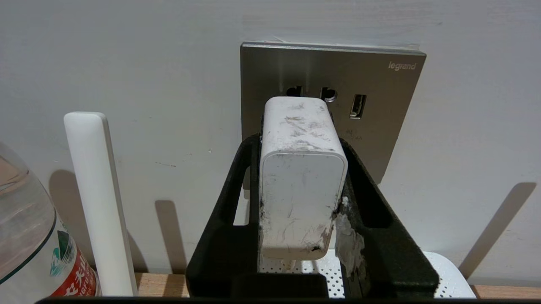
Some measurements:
width of the adapter (centimeters): 3
the adapter depth from viewpoint (centimeters): 10
the adapter longest dimension (centimeters): 7
3D distance between the adapter and the grey wall socket (centimeters): 7
